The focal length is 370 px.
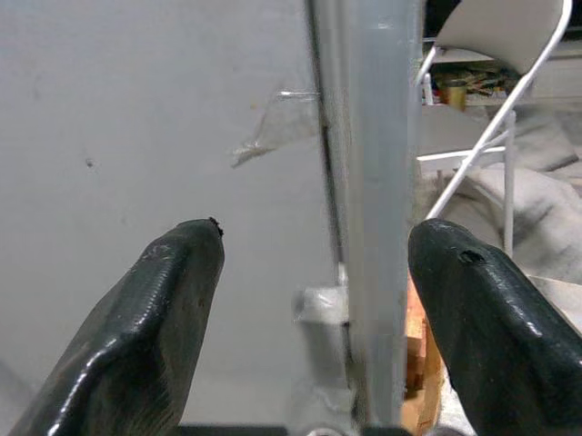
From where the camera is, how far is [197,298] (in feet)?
0.26

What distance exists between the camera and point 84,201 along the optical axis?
22.0 cm

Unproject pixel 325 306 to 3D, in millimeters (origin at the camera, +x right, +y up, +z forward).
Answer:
(19, -54, 227)

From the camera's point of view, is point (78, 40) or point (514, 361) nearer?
point (514, 361)

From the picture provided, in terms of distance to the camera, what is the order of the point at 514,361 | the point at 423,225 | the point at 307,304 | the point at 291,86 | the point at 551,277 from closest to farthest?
the point at 514,361 < the point at 423,225 < the point at 291,86 < the point at 307,304 < the point at 551,277

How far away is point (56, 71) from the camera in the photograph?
0.584 ft

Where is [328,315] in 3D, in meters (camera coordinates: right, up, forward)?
(0.022, -0.061, 0.231)

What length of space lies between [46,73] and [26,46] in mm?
13

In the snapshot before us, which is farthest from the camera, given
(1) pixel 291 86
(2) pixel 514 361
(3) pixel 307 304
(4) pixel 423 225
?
(3) pixel 307 304

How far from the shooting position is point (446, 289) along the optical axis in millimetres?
81

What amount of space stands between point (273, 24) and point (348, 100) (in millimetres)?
43

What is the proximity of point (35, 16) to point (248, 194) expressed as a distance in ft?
0.41

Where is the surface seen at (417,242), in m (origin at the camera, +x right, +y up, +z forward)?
(0.034, -0.006, 0.101)

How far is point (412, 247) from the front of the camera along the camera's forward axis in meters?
0.11

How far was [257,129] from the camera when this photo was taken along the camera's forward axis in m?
0.18

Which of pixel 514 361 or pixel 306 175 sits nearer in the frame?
pixel 514 361

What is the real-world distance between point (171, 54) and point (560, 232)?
4.525ft

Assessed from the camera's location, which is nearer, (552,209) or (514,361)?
(514,361)

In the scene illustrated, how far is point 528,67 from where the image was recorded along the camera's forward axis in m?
0.81

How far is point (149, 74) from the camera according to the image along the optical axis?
0.558ft

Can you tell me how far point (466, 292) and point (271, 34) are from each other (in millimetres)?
127

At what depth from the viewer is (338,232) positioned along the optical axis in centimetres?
19.9
